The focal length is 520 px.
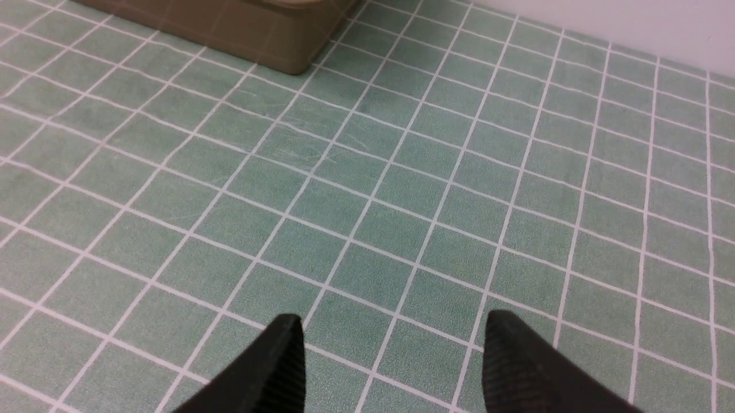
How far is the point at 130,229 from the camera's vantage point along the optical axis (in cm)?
34.1

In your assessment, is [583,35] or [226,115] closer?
[226,115]

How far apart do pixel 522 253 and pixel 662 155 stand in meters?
0.17

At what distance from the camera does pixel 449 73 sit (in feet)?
1.56

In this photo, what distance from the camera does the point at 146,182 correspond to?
14.39 inches

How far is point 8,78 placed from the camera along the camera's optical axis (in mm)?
418

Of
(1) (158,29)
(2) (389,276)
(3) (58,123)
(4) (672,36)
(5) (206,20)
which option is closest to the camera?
(2) (389,276)

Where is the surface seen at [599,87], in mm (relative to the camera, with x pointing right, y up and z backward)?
(205, 119, -484)

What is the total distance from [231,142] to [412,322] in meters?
0.20

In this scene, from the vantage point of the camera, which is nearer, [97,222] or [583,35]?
[97,222]

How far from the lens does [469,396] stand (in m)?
0.30

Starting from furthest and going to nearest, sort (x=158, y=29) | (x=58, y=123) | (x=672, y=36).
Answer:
(x=672, y=36), (x=158, y=29), (x=58, y=123)

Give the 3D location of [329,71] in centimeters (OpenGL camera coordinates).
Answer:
(-4.3, 12.7, -46.0)

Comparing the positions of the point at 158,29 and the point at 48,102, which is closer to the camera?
the point at 48,102

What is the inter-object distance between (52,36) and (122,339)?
12.22 inches

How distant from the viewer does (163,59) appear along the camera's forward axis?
1.469ft

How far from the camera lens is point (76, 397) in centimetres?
27.6

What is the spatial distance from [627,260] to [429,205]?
0.470ft

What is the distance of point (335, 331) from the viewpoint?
0.31 meters

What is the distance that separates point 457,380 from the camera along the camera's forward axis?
302 millimetres

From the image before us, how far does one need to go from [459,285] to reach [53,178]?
0.29 metres

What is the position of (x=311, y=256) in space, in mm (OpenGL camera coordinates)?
(-44, -27, -343)

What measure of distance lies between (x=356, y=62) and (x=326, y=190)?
0.505 ft
